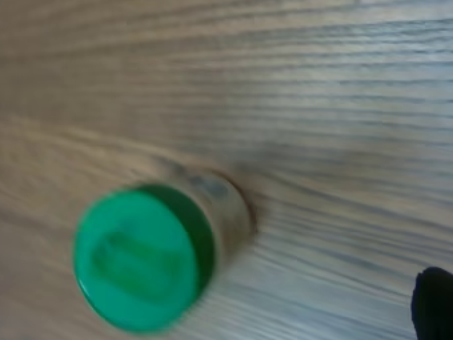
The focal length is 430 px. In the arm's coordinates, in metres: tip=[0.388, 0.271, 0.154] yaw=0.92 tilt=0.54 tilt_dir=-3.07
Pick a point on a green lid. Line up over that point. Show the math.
Green lid: at (145, 239)
Spot straight below the gripper: (316, 182)
Offset right in the image ≈ -0.061 m
Offset up in the image ≈ -0.017 m
Image right, in the arm's axes = (cos(yaw), sin(yaw)) = (cos(0.92), sin(0.92)) = (0.606, 0.796)
Image up, in the arm's axes = (-sin(yaw), cos(yaw)) = (-0.796, 0.606)
Move = offset right × image right + offset up × image up = -0.061 × (0.606, 0.796) + (-0.017) × (-0.796, 0.606) = (-0.023, -0.059) m
Target = tip + move = (0.388, 0.271) + (-0.023, -0.059) = (0.365, 0.212) m
Distance to move = √((-0.023)² + (-0.059)²) = 0.063 m
Already lined up (within 0.02 m)? 0.063 ≥ 0.02, so no
